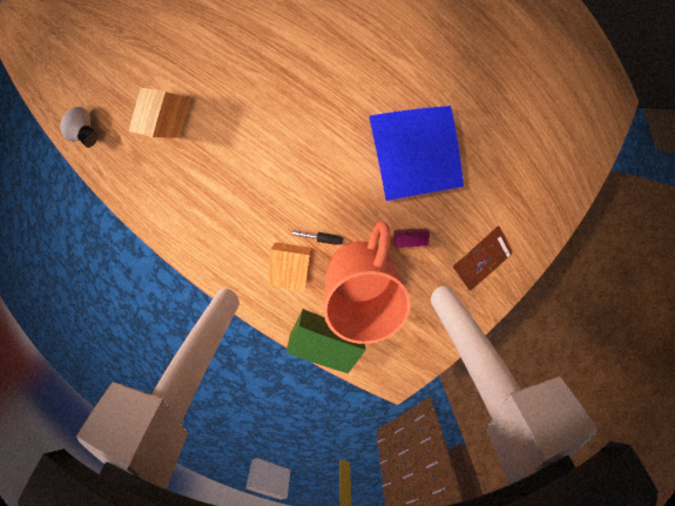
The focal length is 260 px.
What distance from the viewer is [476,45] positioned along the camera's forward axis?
0.708ft

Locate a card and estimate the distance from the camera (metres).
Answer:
[483,258], 0.317 metres

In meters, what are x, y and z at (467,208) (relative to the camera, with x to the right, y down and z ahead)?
(0.162, -0.055, 0.293)

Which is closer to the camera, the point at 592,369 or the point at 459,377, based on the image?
the point at 592,369

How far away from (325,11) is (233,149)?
0.200m

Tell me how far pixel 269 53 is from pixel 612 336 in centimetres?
76.3

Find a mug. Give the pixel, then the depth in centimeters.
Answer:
(365, 296), 33.1 centimeters

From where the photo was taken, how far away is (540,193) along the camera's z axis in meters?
0.283

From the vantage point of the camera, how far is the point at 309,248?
1.006 feet

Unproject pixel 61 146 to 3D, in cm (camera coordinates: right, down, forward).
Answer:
(-48.1, -18.1, 23.9)

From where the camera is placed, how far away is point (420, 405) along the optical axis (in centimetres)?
170.6

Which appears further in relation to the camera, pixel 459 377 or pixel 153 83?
pixel 459 377

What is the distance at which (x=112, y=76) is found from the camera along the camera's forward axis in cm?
21.3

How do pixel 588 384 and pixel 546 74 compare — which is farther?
pixel 588 384

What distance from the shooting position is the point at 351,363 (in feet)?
1.076

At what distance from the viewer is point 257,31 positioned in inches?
8.40

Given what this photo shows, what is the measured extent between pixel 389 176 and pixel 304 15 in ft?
0.717

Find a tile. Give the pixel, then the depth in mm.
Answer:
[417,152], 262 mm

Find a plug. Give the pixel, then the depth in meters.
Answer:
(321, 237), 0.294 meters

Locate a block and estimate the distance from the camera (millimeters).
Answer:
(411, 237), 293 millimeters

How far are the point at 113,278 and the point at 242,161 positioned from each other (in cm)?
183.6

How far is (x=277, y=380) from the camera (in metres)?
1.621
